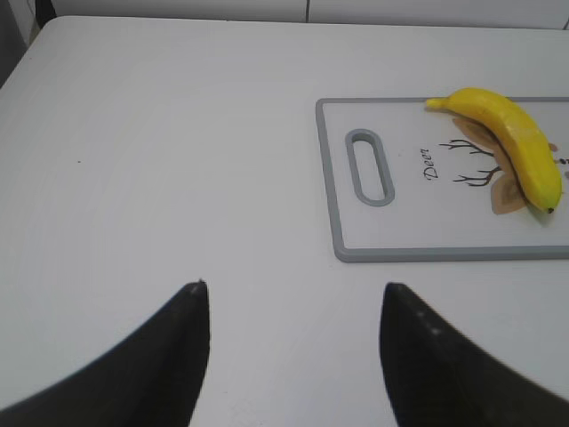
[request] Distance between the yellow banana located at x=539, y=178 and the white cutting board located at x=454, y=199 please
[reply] Approximately 0.077 meters.
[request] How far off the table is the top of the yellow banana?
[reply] Approximately 0.038 meters.
